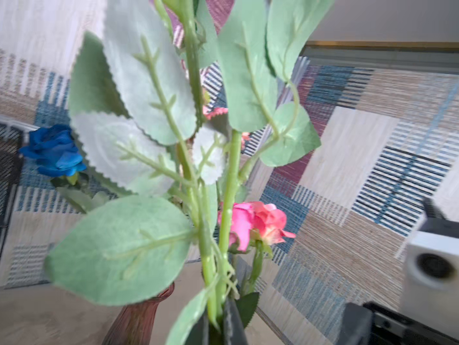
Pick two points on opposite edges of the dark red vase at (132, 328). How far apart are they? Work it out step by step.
Real size: about 8.3 cm
Edges: (114, 321), (150, 335)
Apparent size = sqrt((150 - 114)^2 + (335 - 321)^2) = 39 px
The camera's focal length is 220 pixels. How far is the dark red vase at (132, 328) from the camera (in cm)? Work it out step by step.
Depth = focal length * real size / apparent size = 220 * 8.3 / 39 = 46.8 cm
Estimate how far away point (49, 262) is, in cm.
6.3
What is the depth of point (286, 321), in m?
0.828
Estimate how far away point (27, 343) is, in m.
0.447
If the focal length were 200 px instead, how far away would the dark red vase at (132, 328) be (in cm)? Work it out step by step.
Depth = focal length * real size / apparent size = 200 * 8.3 / 39 = 42.6 cm
